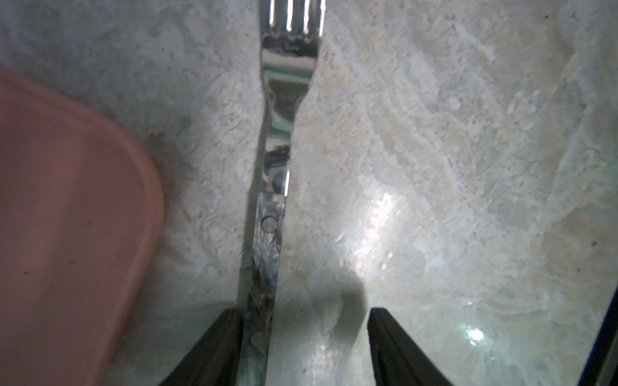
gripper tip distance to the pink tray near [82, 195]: 10.3 cm.
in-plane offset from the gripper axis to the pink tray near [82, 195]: 8.9 cm left and 4.9 cm up.
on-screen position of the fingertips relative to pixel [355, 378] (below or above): Above.
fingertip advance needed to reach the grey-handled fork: 5.0 cm.
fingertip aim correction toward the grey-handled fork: 0.5 cm left and 10.9 cm up.
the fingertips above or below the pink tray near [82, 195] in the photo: Below.
